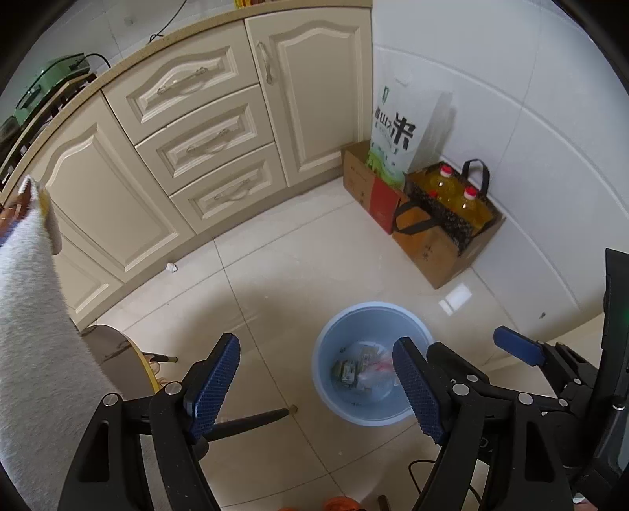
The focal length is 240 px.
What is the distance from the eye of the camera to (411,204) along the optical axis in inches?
21.66

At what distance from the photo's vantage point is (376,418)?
1.264 feet

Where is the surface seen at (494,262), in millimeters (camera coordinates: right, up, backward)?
(577, 41, -627)

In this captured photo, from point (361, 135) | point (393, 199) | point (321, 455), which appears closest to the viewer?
point (321, 455)

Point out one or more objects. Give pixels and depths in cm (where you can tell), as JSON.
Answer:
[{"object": "rice sack", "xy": [393, 146], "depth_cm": 59.6}, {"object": "pale blue bin", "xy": [356, 415], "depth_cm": 40.2}, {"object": "clear plastic bag", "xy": [376, 375]}, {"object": "flattened carton", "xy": [346, 372], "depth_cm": 63.0}, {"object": "tiled floor", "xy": [299, 267], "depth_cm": 82.5}]

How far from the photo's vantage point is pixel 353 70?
58.0 centimetres

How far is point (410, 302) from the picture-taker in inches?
28.61

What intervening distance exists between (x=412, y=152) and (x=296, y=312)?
0.581m

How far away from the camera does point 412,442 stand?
0.525 metres

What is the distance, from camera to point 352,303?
0.747m

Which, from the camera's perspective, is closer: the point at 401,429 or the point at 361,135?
the point at 401,429

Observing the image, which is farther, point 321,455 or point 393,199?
point 393,199

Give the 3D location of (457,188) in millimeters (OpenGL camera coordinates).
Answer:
(415, 251, -588)

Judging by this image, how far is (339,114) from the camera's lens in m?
0.718

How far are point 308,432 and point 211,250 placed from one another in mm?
735

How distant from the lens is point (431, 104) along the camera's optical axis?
418mm

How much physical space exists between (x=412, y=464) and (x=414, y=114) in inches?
36.68

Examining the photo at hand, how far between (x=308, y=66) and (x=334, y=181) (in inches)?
21.33
